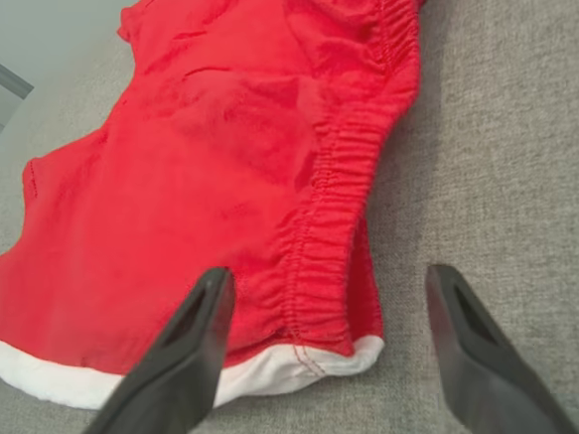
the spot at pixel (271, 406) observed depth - 0.16 metres.
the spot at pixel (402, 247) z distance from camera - 0.15 metres.
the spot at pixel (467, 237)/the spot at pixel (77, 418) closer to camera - The spot at pixel (467, 237).
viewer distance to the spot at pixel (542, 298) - 0.12 metres.
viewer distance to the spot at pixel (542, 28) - 0.15 metres.
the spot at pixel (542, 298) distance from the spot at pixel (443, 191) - 0.04 metres.
